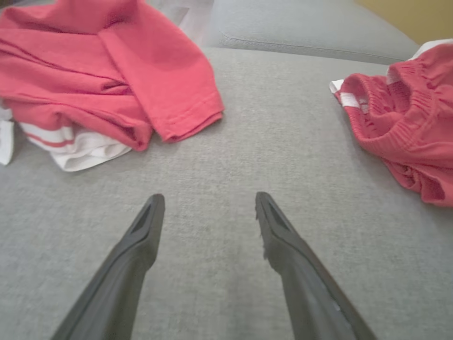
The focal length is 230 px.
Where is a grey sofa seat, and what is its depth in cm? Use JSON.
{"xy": [329, 29], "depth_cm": 52.9}
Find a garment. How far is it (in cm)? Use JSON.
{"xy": [423, 111], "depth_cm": 15.3}
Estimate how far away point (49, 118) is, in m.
0.148
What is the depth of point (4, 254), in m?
0.131
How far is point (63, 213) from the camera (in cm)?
14.7
